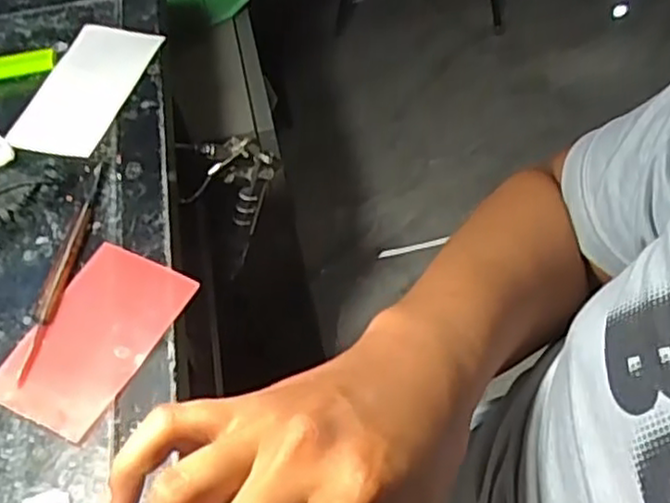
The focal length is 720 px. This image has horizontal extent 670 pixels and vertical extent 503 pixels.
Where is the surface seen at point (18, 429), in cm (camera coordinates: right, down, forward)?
(-17.7, 10.0, 40.4)

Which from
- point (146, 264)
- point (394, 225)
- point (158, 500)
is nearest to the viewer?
point (158, 500)

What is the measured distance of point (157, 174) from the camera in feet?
1.687

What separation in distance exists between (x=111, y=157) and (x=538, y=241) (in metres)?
0.307

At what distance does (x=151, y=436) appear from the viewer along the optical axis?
26.4cm

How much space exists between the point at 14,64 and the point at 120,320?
0.269 metres

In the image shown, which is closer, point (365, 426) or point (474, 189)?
point (365, 426)

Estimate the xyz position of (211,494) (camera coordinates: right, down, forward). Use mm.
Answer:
(-42, 82, 242)

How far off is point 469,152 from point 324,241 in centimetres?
36.4

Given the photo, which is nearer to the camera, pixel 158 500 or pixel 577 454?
pixel 158 500

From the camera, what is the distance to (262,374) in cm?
128.9

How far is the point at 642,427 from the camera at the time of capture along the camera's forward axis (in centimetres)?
26.3

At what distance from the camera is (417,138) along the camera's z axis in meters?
1.483

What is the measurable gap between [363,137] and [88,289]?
1.097 metres

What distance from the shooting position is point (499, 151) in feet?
4.976

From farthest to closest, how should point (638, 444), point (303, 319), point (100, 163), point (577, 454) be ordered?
point (303, 319) → point (100, 163) → point (577, 454) → point (638, 444)

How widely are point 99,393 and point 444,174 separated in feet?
3.734

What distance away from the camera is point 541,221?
0.419 m

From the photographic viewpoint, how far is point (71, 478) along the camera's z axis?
38.5 cm

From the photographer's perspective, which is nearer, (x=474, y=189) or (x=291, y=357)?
(x=291, y=357)

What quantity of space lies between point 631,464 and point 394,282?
1.077 metres

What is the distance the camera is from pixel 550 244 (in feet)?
1.354

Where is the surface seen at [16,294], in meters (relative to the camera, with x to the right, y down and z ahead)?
(-0.203, 0.027, 0.459)
